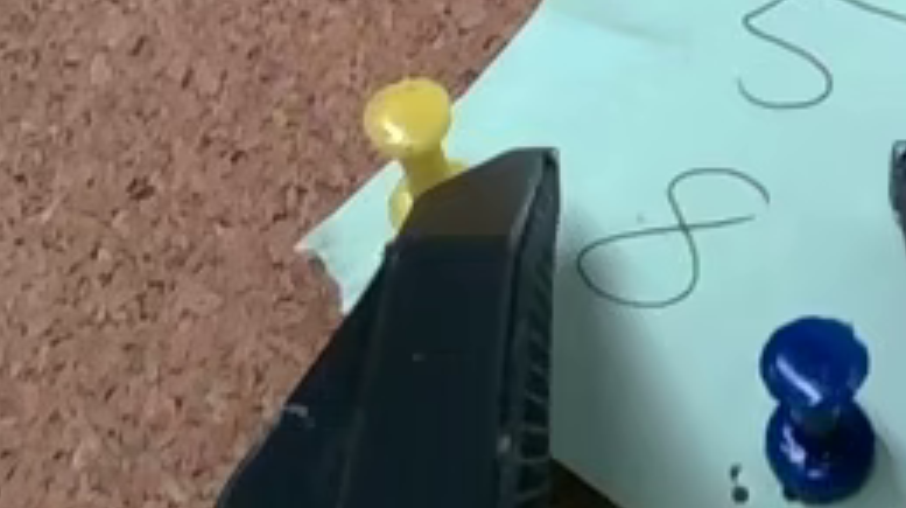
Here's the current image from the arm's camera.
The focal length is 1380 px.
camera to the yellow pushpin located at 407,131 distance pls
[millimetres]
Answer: 100
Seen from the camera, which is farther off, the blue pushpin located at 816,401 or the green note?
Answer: green note
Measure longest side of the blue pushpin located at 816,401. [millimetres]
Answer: 13
